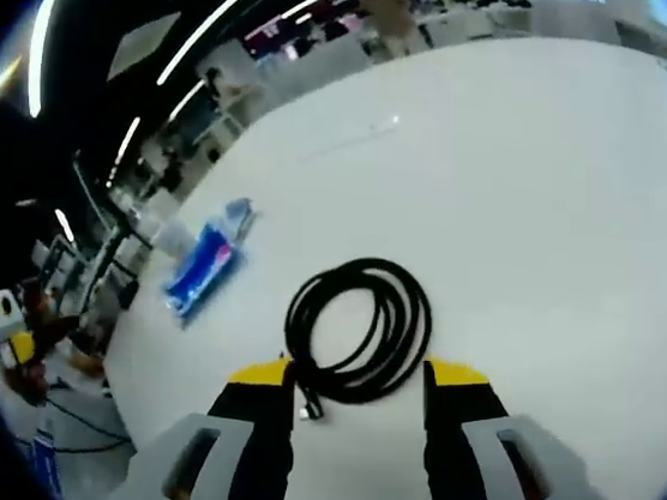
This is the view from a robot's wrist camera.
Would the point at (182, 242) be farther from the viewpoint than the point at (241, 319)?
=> yes
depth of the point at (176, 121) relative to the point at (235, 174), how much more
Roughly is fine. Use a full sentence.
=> The offset in depth of the point at (176, 121) relative to the point at (235, 174) is 3.14 m.
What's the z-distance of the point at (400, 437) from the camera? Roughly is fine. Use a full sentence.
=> The camera depth at the point at (400, 437) is 0.12 m.
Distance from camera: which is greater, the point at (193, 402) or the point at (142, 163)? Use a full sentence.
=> Depth comparison of the point at (193, 402) and the point at (142, 163): the farther is the point at (142, 163).
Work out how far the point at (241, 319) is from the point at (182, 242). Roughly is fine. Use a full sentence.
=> The 3D distance between the point at (241, 319) and the point at (182, 242) comes to 0.23 m.
